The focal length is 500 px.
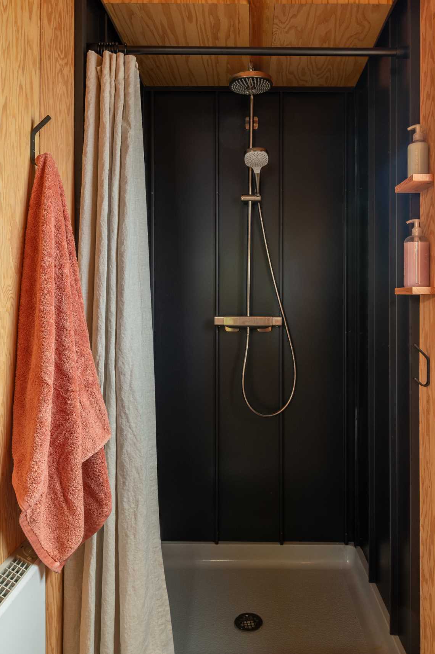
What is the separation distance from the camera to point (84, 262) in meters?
1.56

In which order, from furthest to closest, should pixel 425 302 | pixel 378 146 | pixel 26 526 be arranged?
1. pixel 378 146
2. pixel 425 302
3. pixel 26 526

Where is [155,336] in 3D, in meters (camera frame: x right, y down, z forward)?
(-0.30, 0.04, 2.51)

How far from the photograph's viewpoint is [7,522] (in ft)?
3.99

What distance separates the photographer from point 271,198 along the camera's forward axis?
2.42 meters

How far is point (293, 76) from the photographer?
220cm

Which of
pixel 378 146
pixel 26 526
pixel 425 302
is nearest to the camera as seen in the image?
pixel 26 526

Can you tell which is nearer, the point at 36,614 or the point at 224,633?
the point at 36,614

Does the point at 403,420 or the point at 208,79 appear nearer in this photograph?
the point at 403,420

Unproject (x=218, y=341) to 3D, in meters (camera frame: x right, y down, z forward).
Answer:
(0.01, 0.06, 2.47)

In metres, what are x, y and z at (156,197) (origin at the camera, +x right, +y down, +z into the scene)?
(-0.30, -0.64, 2.47)

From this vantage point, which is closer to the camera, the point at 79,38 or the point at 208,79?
the point at 79,38

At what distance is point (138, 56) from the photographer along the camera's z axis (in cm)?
195

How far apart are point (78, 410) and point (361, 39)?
1.79 m

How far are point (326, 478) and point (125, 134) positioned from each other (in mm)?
1814

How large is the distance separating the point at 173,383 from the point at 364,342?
0.94 metres

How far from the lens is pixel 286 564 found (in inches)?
95.4

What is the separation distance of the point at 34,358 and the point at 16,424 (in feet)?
0.52

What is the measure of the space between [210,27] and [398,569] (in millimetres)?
2113

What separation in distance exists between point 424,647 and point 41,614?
1.10 m

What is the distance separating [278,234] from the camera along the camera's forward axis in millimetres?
2419

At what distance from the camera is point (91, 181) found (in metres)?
1.57

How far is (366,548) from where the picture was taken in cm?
225
